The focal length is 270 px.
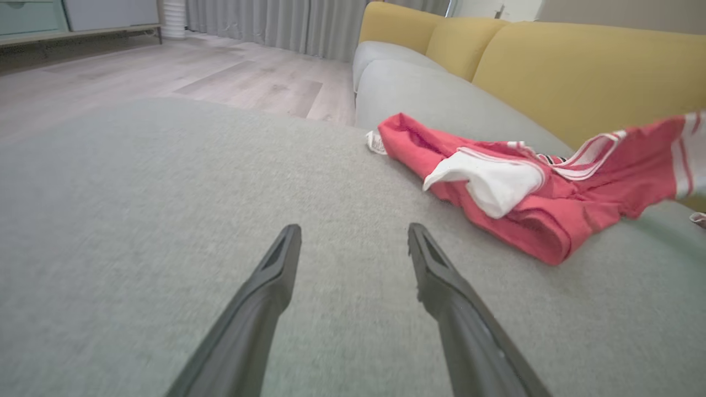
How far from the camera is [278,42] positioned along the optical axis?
3.173 m

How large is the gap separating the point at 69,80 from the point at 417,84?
1717 mm

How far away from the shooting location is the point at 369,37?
2.444 meters

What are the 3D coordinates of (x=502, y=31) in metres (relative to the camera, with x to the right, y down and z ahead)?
(0.727, -0.883, 1.278)

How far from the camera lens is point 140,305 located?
14.2 centimetres

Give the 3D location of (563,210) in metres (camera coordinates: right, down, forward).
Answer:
(0.164, -0.001, 0.207)

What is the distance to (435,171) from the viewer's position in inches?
9.52

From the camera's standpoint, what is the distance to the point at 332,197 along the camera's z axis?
0.240 meters

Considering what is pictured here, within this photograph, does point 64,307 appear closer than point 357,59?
Yes

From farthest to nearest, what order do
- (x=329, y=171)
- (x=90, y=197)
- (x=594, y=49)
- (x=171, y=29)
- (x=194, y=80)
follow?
1. (x=171, y=29)
2. (x=194, y=80)
3. (x=594, y=49)
4. (x=329, y=171)
5. (x=90, y=197)

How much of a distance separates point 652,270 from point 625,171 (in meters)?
0.133

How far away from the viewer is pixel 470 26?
159.8 cm

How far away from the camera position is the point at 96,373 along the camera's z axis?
4.60 inches

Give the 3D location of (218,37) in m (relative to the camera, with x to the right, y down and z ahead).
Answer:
(-1.574, -2.057, 3.082)

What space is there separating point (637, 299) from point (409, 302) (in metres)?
0.199

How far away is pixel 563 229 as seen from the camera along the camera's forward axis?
0.196 metres

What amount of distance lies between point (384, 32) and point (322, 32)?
3.510 ft

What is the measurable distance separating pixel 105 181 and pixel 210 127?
0.134 m

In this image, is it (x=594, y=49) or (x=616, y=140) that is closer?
(x=616, y=140)

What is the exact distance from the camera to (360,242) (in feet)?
0.667

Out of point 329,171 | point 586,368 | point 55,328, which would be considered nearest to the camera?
point 55,328

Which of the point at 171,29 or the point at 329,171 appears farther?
the point at 171,29

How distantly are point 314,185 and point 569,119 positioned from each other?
932 mm
